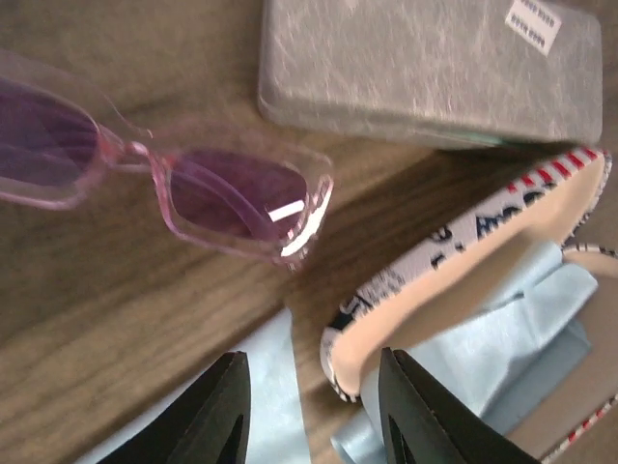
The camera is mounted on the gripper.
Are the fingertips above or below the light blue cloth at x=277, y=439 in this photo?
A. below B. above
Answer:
B
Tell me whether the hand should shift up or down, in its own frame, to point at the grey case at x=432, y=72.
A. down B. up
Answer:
B
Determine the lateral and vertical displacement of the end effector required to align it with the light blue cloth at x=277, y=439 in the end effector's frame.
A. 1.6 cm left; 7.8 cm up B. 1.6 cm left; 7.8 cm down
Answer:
B
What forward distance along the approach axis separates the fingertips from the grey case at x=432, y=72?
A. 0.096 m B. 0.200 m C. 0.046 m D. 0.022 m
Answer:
A
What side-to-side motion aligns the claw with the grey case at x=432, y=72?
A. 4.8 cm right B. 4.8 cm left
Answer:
A
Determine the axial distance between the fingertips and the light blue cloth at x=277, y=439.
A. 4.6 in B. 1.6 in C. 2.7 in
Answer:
B
